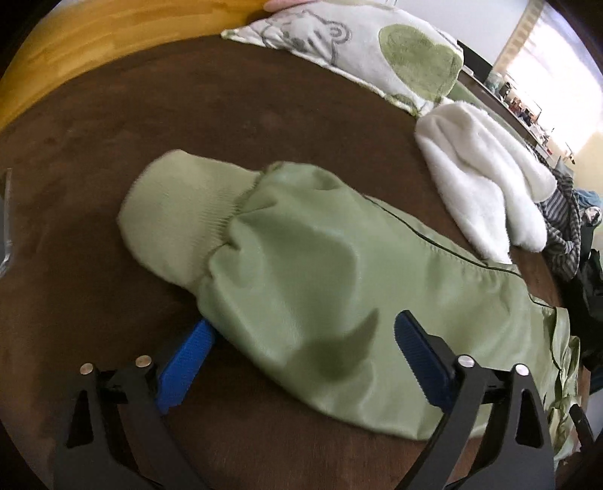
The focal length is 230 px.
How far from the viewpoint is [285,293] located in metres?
0.098

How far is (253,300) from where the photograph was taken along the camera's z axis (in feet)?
0.299

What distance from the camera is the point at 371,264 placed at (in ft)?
0.399

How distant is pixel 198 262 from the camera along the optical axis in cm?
9.2

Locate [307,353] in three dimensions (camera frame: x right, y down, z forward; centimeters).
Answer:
(0.2, 4.7, 9.9)

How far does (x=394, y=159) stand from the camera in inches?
10.59

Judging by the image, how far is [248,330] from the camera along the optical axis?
0.086m

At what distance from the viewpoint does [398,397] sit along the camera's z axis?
0.354 feet

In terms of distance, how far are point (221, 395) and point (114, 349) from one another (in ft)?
0.206

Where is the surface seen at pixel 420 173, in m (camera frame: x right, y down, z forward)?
(0.160, -0.104, 0.276)

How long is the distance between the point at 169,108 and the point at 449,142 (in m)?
0.403

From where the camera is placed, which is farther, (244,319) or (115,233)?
(115,233)

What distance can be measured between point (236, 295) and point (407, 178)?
25.1cm

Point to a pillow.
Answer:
(357, 45)

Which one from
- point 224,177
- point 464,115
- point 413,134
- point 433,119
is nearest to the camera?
point 224,177

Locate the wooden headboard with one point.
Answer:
(95, 38)

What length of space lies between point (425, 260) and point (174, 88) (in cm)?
36.7

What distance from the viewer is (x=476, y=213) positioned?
234 millimetres

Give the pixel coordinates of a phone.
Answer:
(6, 227)

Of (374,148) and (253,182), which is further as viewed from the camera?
(374,148)
